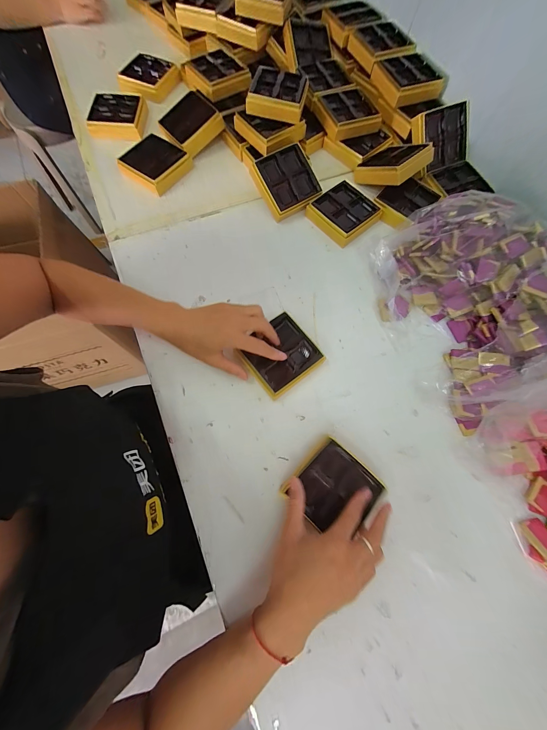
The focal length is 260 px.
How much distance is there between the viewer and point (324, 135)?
532 millimetres

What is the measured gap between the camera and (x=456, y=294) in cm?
43.1

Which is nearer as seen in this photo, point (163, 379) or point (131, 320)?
point (131, 320)

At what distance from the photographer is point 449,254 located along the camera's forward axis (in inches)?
16.62

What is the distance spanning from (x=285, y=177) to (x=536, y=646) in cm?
73.6

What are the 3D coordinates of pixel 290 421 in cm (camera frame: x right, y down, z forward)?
(2.5, 8.0, 37.5)

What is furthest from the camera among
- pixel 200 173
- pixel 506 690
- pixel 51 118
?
pixel 51 118

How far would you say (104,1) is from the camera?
0.673m

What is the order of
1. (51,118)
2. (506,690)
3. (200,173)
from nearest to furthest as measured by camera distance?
1. (506,690)
2. (200,173)
3. (51,118)

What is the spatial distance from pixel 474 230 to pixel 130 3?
109.9 centimetres

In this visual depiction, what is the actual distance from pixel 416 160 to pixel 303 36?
0.416m

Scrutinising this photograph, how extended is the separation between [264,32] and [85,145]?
0.442 m

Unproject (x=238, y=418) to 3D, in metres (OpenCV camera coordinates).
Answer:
(-0.050, 0.075, 0.373)

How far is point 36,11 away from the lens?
673mm

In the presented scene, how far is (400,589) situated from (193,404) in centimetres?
34.9

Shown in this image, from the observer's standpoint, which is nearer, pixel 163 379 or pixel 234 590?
pixel 234 590

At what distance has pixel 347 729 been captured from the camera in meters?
0.279

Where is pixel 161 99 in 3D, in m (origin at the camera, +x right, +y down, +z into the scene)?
(-0.251, -0.595, 0.590)

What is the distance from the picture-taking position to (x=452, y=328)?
1.417 ft

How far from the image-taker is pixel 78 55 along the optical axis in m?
0.714

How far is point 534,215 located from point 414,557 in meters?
0.558

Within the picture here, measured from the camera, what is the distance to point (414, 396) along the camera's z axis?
39.5 cm

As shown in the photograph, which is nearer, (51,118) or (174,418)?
(174,418)
